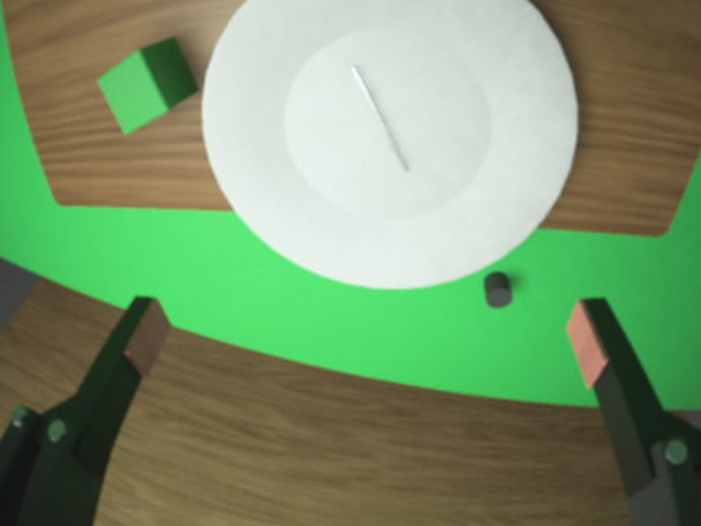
For the plate at (x=433, y=93) versus the cap at (x=497, y=289), closer to the camera is the plate.
The cube at (x=148, y=84) sits 18.0cm from the camera.
The camera sees the point at (x=219, y=198) at a depth of 27.1cm.
The cap at (x=497, y=289) and the plate at (x=433, y=93) are 14.4cm apart.
